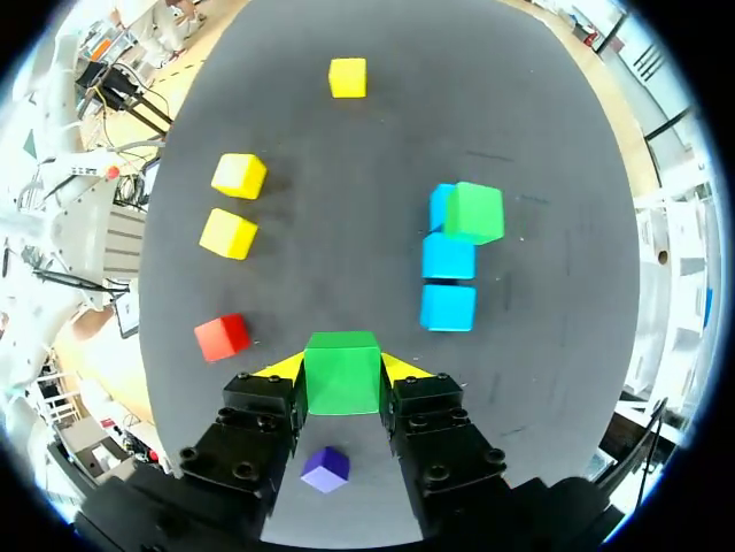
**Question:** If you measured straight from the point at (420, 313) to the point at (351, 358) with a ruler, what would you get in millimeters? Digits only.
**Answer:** 106

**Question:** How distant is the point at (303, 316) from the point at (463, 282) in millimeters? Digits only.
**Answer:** 127

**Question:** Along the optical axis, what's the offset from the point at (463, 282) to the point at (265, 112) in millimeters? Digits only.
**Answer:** 27

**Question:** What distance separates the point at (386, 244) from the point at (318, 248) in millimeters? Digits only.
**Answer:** 52

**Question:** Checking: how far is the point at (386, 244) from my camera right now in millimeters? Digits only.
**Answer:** 183

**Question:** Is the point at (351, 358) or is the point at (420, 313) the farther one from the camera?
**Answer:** point at (420, 313)

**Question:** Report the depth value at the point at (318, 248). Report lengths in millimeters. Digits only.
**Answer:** 187

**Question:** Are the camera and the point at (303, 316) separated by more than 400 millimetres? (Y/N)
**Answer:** N

